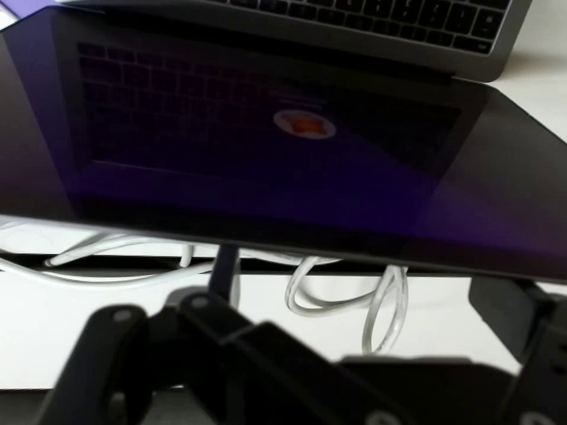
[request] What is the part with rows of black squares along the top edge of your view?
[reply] A keyboard
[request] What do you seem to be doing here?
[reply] I seem to be reaching toward an open laptop, perhaps to move its lid.
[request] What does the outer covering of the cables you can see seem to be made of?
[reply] It seems to be made of white plastic or rubber.
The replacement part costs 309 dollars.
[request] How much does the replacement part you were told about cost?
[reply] The replacement part costs 309 dollars.
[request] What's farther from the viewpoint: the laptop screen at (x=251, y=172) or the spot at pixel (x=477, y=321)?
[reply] the spot at pixel (x=477, y=321)
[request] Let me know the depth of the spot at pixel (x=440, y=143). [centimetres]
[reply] around 20.6 cm
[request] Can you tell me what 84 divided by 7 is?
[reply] It is 12
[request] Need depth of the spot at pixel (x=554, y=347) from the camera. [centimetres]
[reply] around 9.3 cm
